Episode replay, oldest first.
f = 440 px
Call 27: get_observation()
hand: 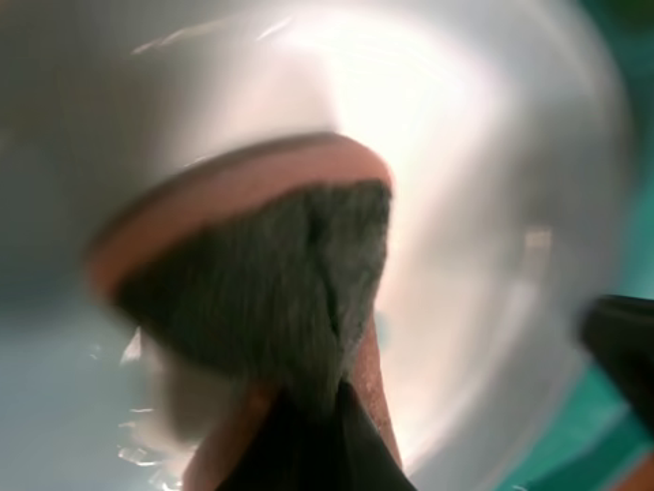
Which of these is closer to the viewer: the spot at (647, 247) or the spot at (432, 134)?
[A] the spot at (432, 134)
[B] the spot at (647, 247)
[A]
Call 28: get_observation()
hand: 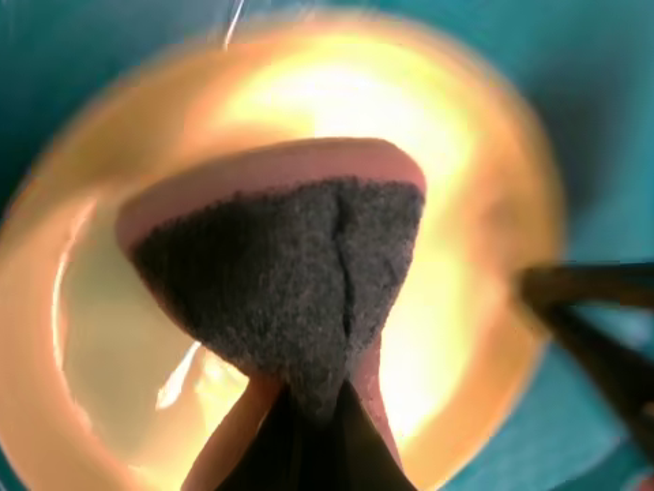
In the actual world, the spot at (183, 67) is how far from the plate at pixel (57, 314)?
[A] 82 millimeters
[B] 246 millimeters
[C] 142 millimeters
[A]
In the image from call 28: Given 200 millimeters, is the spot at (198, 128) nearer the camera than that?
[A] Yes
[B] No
[A]
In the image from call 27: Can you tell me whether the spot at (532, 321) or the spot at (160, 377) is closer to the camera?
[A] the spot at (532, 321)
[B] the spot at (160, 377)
[B]
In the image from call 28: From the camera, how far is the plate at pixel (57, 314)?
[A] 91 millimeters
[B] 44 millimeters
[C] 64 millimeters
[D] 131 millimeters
[D]
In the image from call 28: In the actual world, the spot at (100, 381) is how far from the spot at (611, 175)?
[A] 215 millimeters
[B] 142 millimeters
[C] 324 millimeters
[A]
